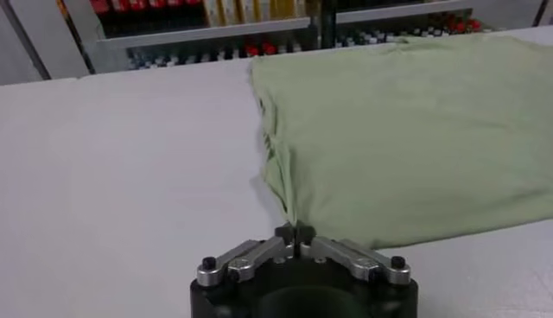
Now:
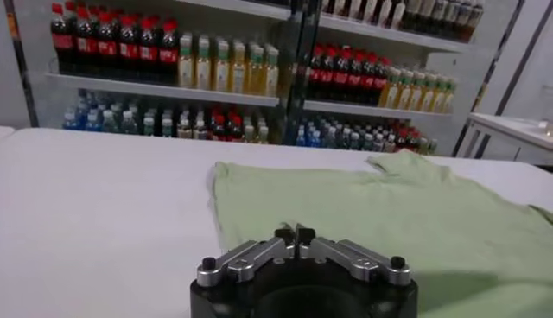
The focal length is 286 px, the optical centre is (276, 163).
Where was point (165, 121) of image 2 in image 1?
hidden
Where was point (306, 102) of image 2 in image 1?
[339, 14]
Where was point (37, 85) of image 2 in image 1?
[92, 53]
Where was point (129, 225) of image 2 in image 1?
[168, 128]
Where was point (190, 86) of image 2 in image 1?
[220, 24]
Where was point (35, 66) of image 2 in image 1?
[86, 36]
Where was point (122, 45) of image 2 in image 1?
out of view
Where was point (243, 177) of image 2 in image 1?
[263, 84]
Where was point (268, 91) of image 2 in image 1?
[297, 11]
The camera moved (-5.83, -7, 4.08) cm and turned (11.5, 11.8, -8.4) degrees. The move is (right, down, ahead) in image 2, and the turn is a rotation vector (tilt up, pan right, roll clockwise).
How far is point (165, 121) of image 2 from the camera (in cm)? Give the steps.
In image 1: hidden, so can't triangulate
Depth by eye ~ 122.4 cm
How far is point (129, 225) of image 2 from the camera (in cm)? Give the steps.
In image 1: (168, 128)
Lens distortion: small
With the camera's turn undone = (168, 128) rotated by (-11.5, -11.8, 8.4) degrees = (98, 163)
Disparity in y = 163 - 225 = -62 px
Pixels from centre = 163 - 163 = 0 px
Depth = (focal length * move down - pixels from centre * move ahead) / disparity = (286 * (-7) - 0 * 4.08) / (-62) = (-2002 - 0) / (-62) = -2002 / (-62) = 32.3 cm
